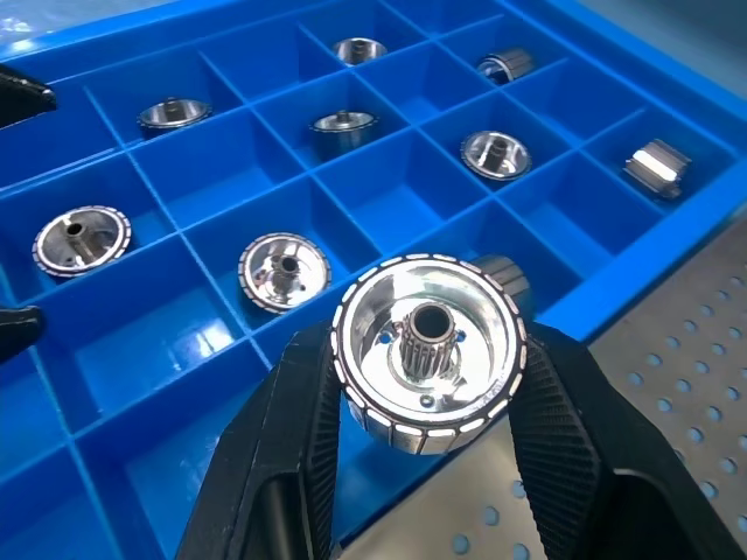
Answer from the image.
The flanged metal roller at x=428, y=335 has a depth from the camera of 8.5 centimeters.
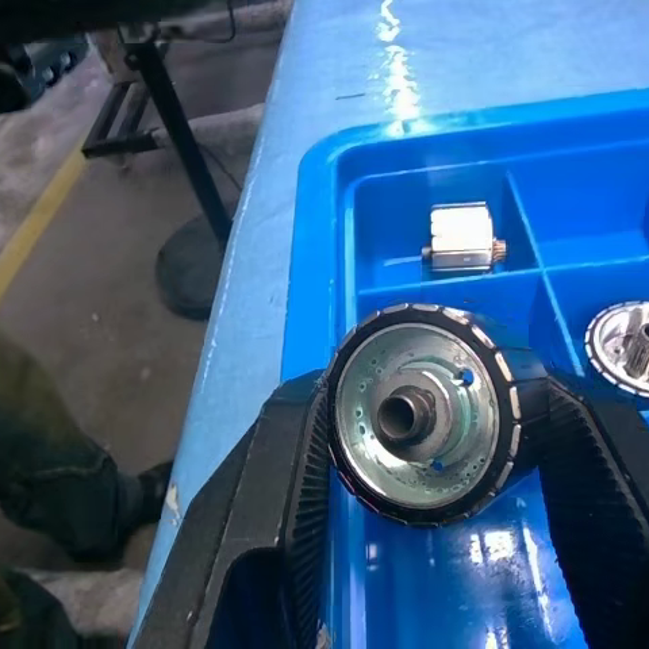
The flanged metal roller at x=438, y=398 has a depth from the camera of 8.7 centimeters.
